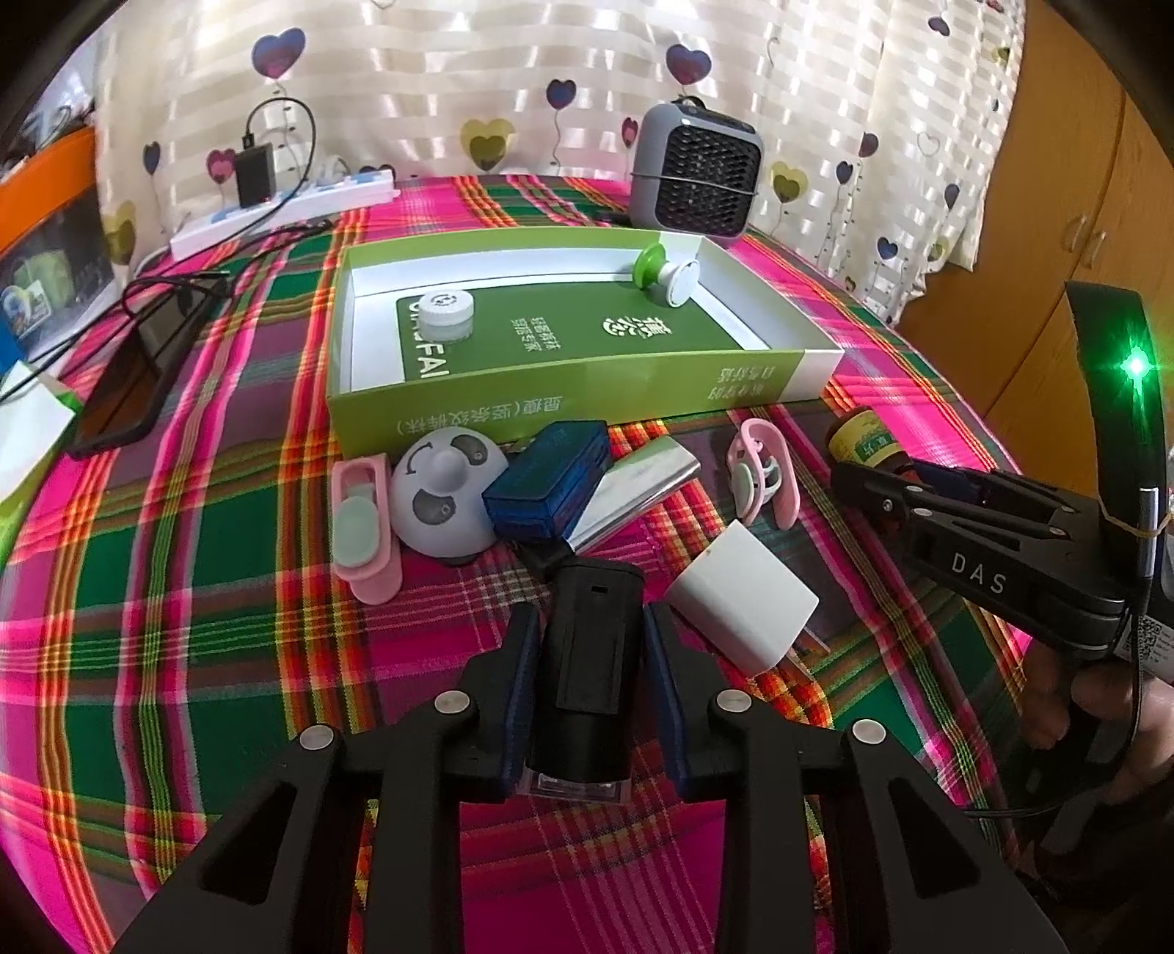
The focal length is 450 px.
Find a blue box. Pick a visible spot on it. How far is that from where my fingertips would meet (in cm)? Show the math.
Where the fingertips would meet: pixel (585, 617), depth: about 13.1 cm
Blue box: pixel (551, 481), depth: about 13.0 cm
Ahead = object depth - fingertip depth = 13.0 - 13.1 = -0.1 cm
Right of the fingertips: about -1.0 cm
Down from the fingertips: about -4.0 cm
Distance = sqrt(ahead^2 + right^2 + down^2) = sqrt((-0.1)^2 + (-1.0)^2 + (-4.0)^2) = 4.1 cm
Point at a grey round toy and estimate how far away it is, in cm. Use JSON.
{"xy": [445, 507], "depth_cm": 13.0}
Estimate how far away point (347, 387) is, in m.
0.17
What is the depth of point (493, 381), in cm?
14.2
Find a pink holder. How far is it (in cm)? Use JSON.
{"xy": [360, 525], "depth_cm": 11.4}
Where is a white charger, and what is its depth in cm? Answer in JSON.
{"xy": [742, 610], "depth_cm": 12.0}
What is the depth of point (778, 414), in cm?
21.3
